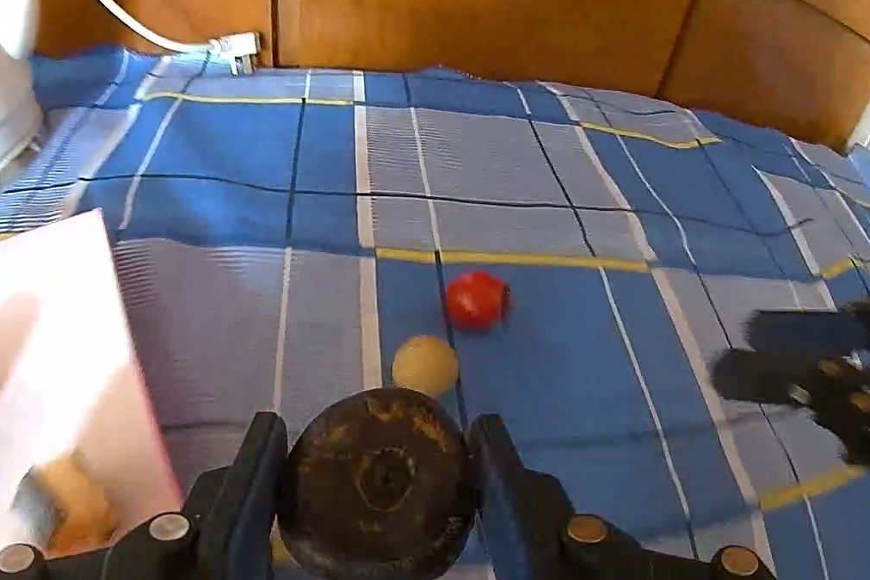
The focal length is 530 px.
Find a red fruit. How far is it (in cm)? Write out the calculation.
Pixel: (477, 299)
Edge pixels: (444, 300), (509, 300)
Apparent size = 509 - 444 = 65 px
True size ~ 3.1 cm
Distance from the camera = focal length * true size / apparent size = 530 * 3.1 / 65 = 25.3 cm
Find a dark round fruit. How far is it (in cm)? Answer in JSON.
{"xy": [380, 489], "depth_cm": 10.0}
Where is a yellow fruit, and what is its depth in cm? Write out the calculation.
Pixel: (425, 366)
Edge pixels: (394, 354), (458, 375)
Apparent size = sqrt((458 - 394)**2 + (375 - 354)**2) = 67 px
True size ~ 2.8 cm
Distance from the camera = focal length * true size / apparent size = 530 * 2.8 / 67 = 22.1 cm
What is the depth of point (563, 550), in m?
0.070
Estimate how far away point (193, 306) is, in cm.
23.5
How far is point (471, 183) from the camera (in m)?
0.324
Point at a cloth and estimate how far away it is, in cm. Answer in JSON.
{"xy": [595, 170], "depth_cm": 35.1}
